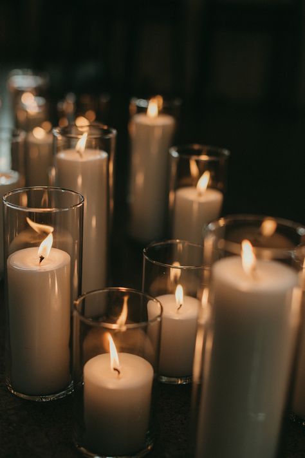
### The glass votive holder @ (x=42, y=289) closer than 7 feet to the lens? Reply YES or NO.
YES

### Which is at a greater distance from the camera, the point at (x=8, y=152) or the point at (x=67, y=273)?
point at (x=8, y=152)

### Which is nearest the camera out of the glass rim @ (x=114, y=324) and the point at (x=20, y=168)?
glass rim @ (x=114, y=324)

